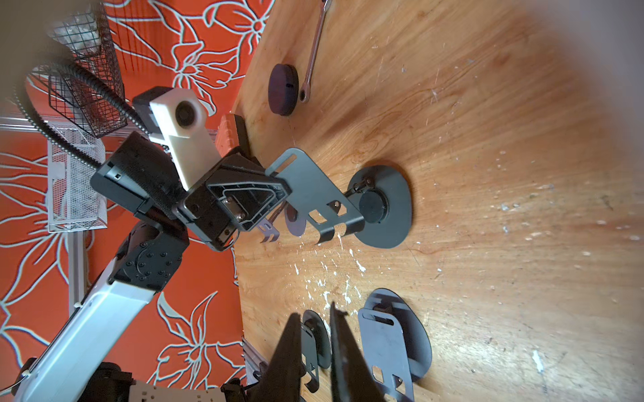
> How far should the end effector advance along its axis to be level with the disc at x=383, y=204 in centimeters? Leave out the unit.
15.1
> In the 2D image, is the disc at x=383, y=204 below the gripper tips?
no
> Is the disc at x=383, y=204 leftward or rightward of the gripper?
right
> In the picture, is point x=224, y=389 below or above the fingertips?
below
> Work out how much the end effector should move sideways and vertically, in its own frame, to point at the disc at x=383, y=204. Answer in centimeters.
7.1 to the right, 2.8 down
